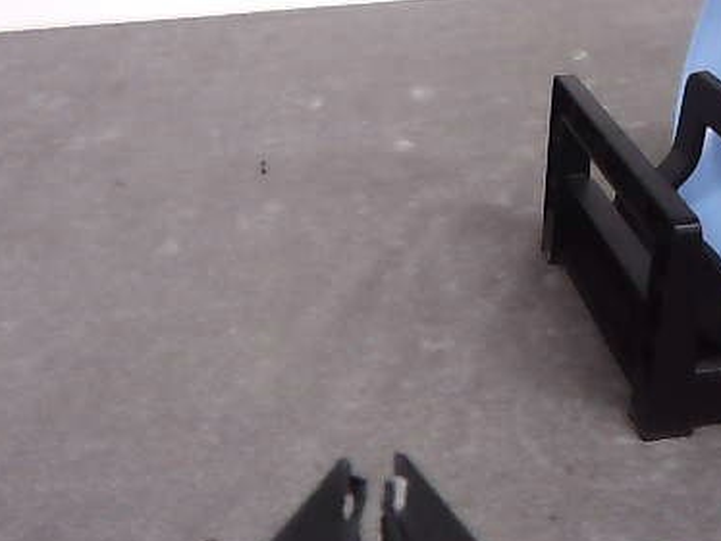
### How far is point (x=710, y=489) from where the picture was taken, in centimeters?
26.3 centimeters.

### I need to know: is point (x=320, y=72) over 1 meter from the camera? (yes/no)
no

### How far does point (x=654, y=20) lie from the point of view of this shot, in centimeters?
It's about 61.7 centimeters away.

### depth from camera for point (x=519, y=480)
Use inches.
It's about 10.7 inches away.

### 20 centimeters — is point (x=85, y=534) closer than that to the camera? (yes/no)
no

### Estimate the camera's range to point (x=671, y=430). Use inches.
11.0 inches.

